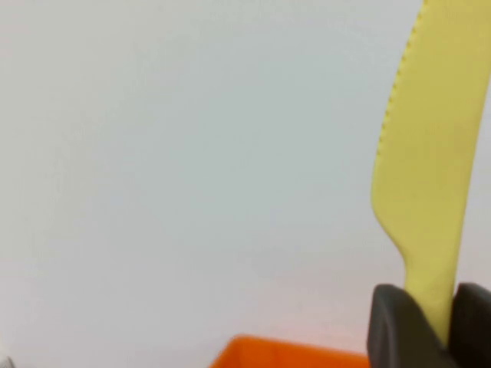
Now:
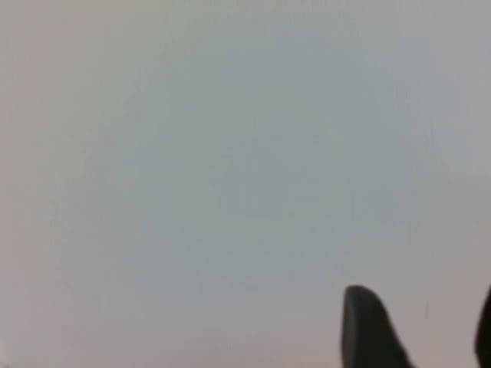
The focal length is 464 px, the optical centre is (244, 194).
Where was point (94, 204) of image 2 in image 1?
[66, 159]
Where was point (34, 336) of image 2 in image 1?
[27, 308]
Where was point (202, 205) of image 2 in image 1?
[174, 139]
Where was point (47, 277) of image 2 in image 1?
[31, 244]
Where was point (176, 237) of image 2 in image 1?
[154, 177]
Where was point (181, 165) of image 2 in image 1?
[147, 100]
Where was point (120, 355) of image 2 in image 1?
[116, 309]
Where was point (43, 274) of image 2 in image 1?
[26, 241]
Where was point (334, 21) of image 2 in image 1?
out of view
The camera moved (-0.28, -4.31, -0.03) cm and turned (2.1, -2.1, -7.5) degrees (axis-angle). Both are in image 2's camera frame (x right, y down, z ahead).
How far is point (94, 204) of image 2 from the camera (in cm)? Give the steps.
In image 1: (66, 159)
Lens distortion: small
Corrected for the turn = (66, 159) rotated by (-2.1, 2.1, 7.5) degrees = (91, 155)
Parallax in y = 155 - 204 = -49 px
Pixels from centre = 155 - 194 = -39 px
Depth = (focal length · move down - pixels from centre · move ahead) / parallax = (464 · (-4.31) - (-39) · (-0.03)) / (-49) = (-1999.84 - 1.17) / (-49) = -2001.01 / (-49) = 40.8 cm
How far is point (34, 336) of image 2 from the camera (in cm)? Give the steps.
In image 1: (27, 308)
Lens distortion: small
Corrected for the turn = (27, 308) rotated by (-2.1, 2.1, 7.5) degrees = (32, 296)
Parallax in y = 296 - 336 = -40 px
Pixels from centre = 296 - 194 = 102 px
Depth = (focal length · move down - pixels from centre · move ahead) / parallax = (464 · (-4.31) - 102 · (-0.03)) / (-40) = (-1999.84 - (-3.06)) / (-40) = -1996.78 / (-40) = 49.9 cm
